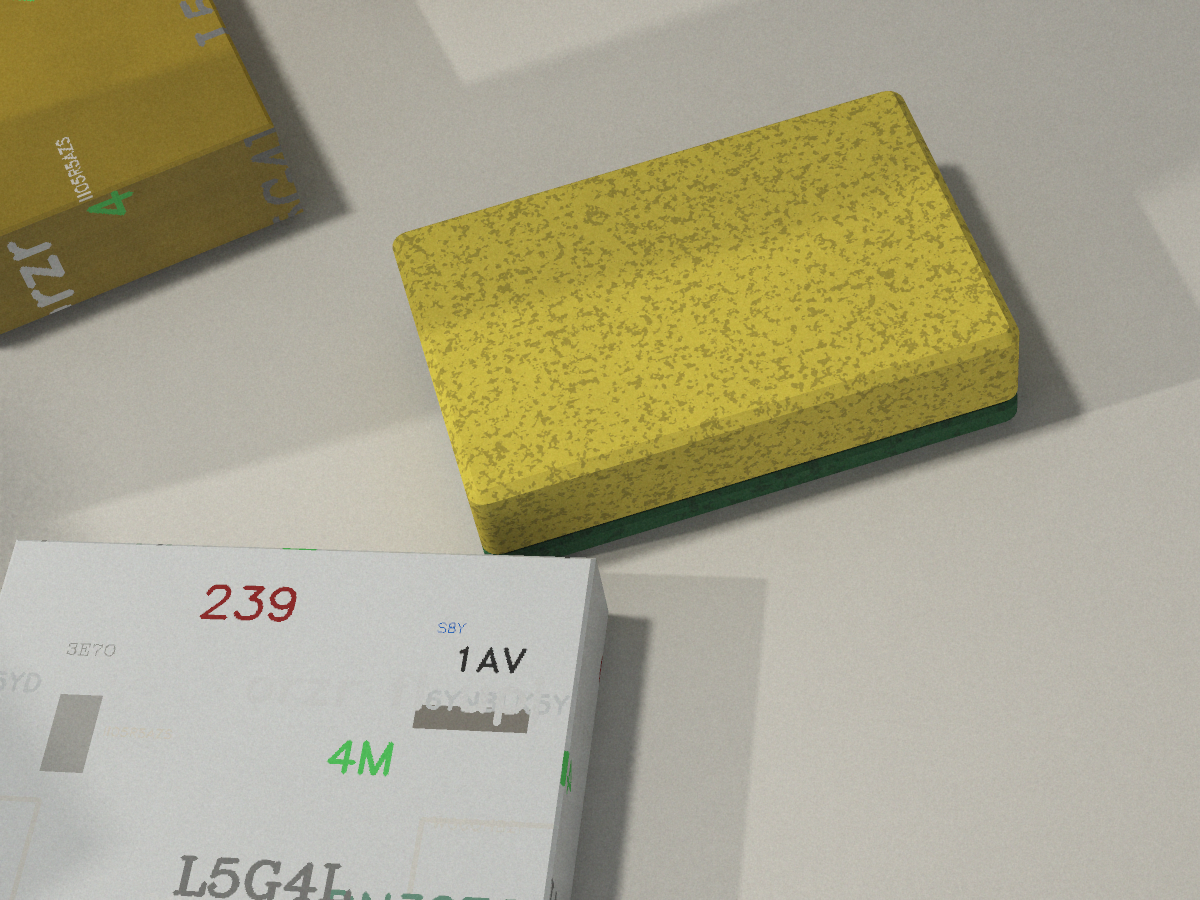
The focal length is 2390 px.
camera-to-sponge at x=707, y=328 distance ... 46.1 centimetres
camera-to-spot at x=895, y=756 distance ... 43.4 centimetres
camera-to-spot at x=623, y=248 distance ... 47.5 centimetres
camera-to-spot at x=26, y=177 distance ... 50.2 centimetres
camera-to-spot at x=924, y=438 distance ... 46.9 centimetres
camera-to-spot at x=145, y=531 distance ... 48.4 centimetres
